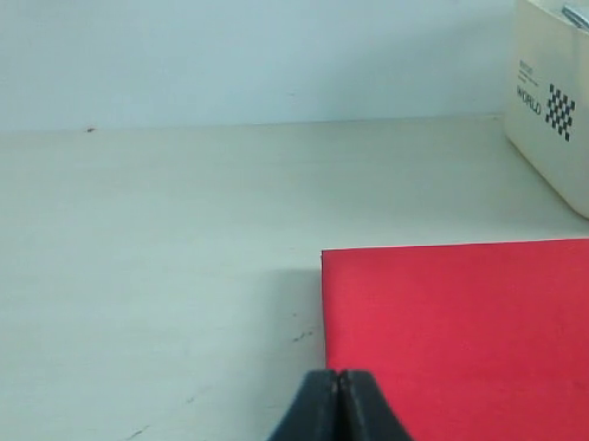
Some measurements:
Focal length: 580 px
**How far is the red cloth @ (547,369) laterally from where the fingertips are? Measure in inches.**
Right: 4.8 inches.

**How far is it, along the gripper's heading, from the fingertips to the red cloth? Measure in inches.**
Approximately 7.7 inches.

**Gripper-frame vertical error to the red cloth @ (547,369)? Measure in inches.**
Down: 4.3 inches.

